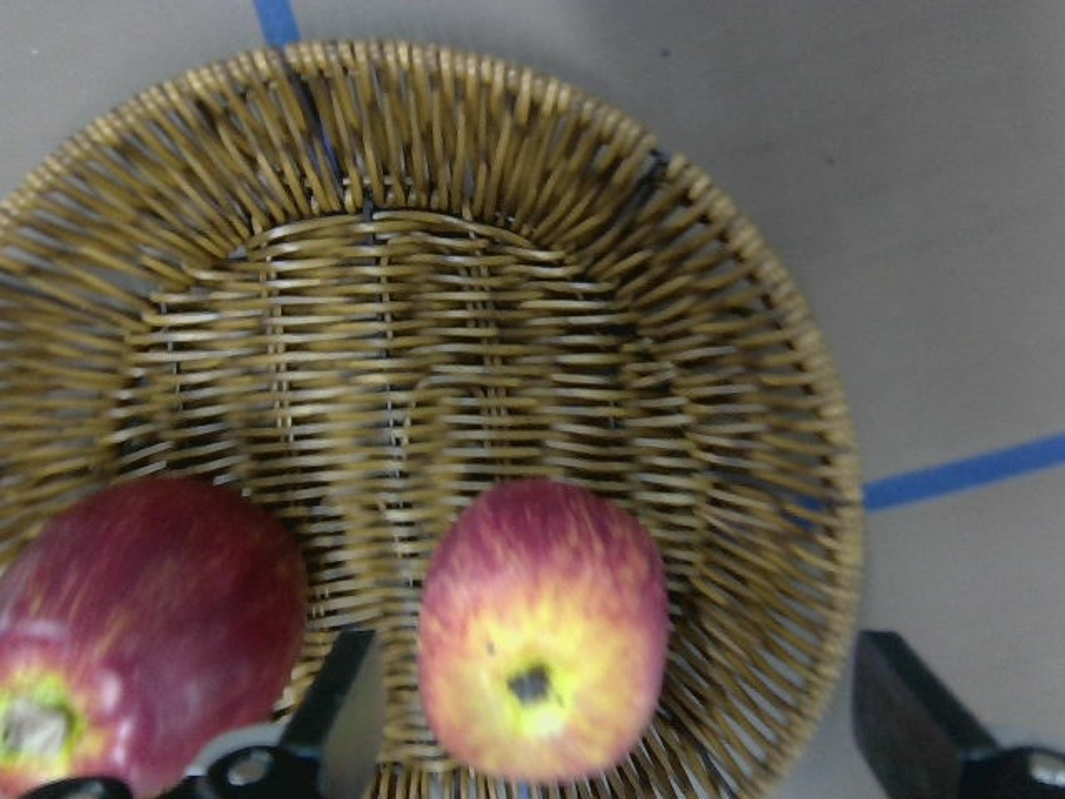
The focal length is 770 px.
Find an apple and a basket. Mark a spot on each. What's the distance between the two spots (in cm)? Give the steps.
Apple: pixel (544, 608), depth ≈ 17.2 cm
Basket: pixel (360, 283), depth ≈ 22.1 cm
Gap across the image ≈ 9.5 cm
Depth gap = 22.1 − 17.2 = 4.9 cm
Total distance = √(gap across the image² + depth gap²) = √(9.5² + 4.9²) = 10.7 cm
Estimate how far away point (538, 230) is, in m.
0.213
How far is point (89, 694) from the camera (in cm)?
16.4
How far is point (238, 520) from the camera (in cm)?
19.9
